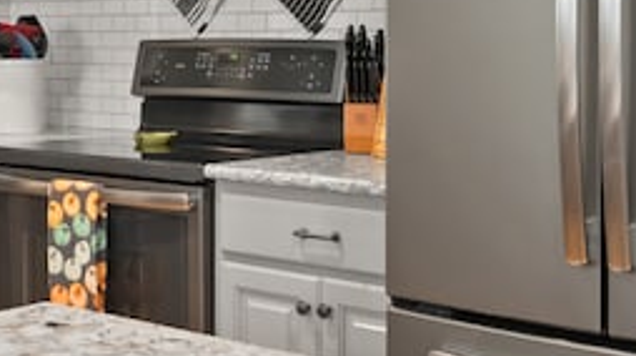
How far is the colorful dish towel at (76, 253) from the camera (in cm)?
326.6
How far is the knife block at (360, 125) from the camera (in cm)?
331.4
